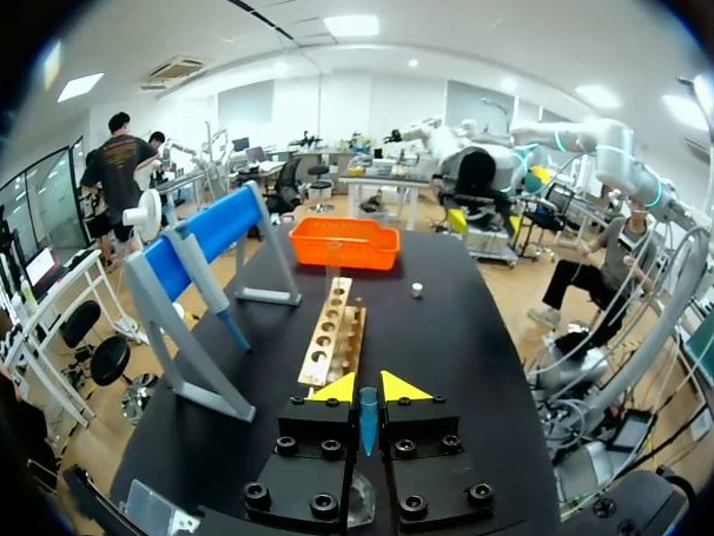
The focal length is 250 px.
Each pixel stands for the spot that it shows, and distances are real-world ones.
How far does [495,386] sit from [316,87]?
18.910 ft

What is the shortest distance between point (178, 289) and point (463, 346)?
0.483 m

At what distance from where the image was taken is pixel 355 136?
3858 millimetres

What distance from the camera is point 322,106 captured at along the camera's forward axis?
4.528 meters

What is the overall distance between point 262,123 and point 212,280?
5991mm

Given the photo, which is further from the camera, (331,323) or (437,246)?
(437,246)

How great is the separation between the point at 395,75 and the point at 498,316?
528.5 cm

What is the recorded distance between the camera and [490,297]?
1.897 feet

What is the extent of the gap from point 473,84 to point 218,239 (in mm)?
5770

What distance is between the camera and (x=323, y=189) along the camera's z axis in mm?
3366

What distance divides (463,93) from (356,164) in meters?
3.755

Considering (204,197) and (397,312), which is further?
(204,197)

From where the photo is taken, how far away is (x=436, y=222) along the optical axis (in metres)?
3.122

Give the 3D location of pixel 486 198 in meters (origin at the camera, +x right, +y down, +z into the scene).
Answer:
(0.232, -0.129, 0.399)

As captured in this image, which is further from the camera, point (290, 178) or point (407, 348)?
point (290, 178)

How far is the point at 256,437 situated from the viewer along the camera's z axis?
11.06 inches

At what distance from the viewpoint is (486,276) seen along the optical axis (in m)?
2.071

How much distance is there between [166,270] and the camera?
22.4cm

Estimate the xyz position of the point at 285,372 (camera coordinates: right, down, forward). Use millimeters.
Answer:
(-123, 178, 390)

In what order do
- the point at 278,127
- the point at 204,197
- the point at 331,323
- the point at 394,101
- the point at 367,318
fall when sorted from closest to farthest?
the point at 331,323
the point at 367,318
the point at 204,197
the point at 394,101
the point at 278,127

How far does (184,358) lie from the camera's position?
0.387 m

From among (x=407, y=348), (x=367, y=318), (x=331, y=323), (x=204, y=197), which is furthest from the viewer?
(x=204, y=197)

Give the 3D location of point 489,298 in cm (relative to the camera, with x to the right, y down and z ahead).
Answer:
(33.9, 7.6, 57.5)
